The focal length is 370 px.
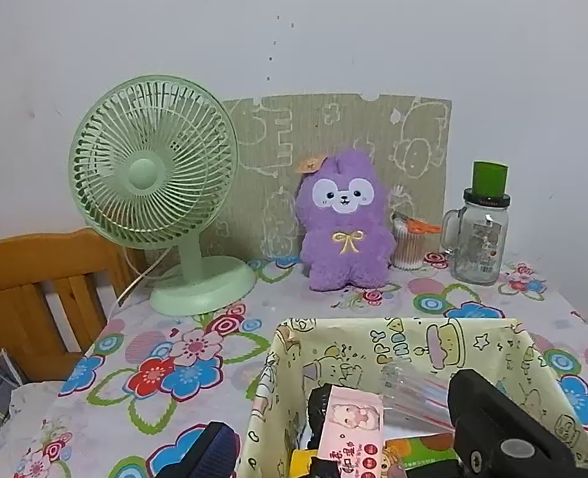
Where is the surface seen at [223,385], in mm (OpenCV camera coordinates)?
(-77, 146, 353)

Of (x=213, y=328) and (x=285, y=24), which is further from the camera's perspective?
(x=285, y=24)

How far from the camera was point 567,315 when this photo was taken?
40.5 cm

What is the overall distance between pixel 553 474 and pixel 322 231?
48.5 centimetres

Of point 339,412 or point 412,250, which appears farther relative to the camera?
point 412,250

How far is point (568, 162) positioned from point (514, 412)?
716mm

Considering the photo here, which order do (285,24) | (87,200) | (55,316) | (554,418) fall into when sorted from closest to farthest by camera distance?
(554,418)
(87,200)
(285,24)
(55,316)

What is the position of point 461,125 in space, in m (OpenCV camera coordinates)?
(0.274, -0.210, 0.568)

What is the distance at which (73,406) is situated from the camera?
33.5 cm

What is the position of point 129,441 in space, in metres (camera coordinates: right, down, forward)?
(-0.168, 0.176, 0.287)

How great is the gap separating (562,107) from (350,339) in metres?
0.62

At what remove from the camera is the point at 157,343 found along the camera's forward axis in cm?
43.8

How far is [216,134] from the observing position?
40.7 cm

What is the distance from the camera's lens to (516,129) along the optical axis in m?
0.56

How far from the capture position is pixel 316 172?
1.848 ft

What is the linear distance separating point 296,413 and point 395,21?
22.97 inches

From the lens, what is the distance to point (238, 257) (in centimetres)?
67.2

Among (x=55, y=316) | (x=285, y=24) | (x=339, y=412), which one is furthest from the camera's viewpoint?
(x=55, y=316)

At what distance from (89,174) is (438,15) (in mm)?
563

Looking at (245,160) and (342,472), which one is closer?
(342,472)

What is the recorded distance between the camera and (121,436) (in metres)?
0.29

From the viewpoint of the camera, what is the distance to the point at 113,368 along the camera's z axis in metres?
0.40

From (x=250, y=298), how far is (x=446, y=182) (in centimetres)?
38.6
